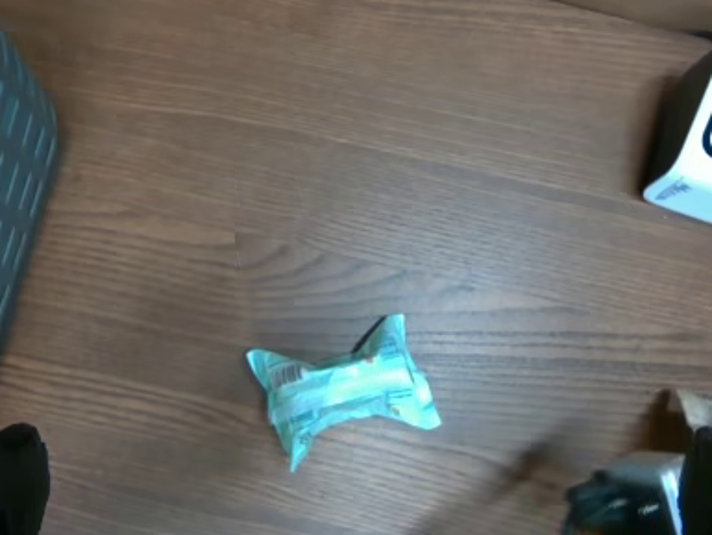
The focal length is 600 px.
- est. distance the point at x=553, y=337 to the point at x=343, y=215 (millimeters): 189
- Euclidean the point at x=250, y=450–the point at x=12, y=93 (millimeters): 282
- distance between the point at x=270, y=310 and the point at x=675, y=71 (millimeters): 395
